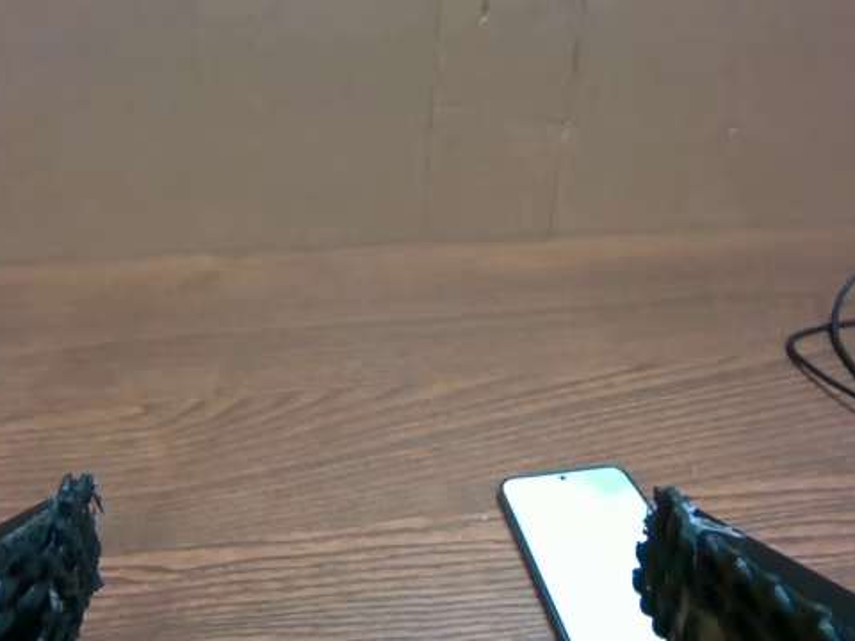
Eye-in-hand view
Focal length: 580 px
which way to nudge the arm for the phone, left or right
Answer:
right
